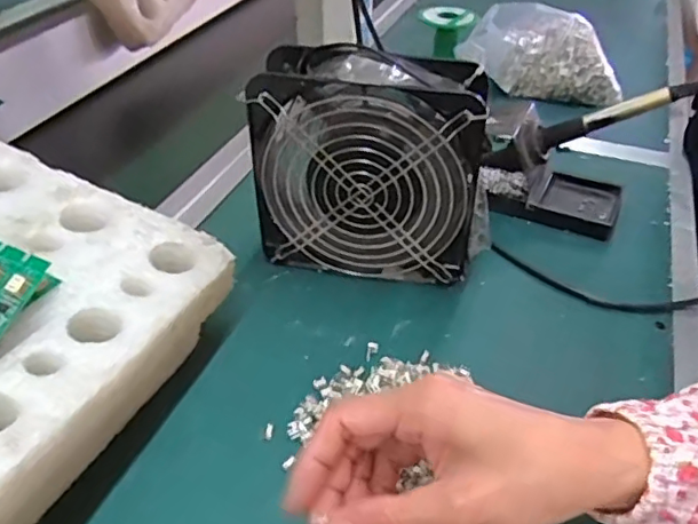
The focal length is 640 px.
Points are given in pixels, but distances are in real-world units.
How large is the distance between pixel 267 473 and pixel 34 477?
11.9 centimetres

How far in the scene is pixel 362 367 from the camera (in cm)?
40.2

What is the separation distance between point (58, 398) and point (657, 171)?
0.547 metres

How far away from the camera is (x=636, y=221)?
536mm

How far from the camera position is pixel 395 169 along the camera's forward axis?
0.414 metres

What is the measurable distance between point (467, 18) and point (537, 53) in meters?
0.088

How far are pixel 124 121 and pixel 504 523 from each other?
661 mm

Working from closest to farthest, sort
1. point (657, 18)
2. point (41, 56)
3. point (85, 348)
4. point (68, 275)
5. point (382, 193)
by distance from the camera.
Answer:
point (85, 348) < point (68, 275) < point (382, 193) < point (41, 56) < point (657, 18)

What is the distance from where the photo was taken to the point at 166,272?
375 millimetres

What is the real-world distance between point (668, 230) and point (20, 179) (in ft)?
1.609

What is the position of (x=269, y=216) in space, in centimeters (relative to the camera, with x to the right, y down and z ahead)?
(-5.6, -3.2, 45.9)

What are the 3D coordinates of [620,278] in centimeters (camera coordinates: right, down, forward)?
(20.3, 1.2, 46.9)

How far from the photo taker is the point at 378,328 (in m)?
0.437

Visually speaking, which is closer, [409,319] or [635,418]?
[635,418]

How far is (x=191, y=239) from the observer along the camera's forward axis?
0.402 meters

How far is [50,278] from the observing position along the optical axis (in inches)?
13.50

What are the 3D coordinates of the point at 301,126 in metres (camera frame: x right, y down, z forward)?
(-0.030, -0.085, 0.407)

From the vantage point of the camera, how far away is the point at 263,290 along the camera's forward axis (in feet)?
1.543

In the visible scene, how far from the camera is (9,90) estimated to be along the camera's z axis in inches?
23.25

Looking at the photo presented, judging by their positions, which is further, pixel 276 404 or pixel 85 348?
pixel 276 404

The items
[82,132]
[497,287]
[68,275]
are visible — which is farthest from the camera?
[82,132]

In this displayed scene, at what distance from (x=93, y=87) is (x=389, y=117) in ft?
1.398

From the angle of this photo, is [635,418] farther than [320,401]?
No
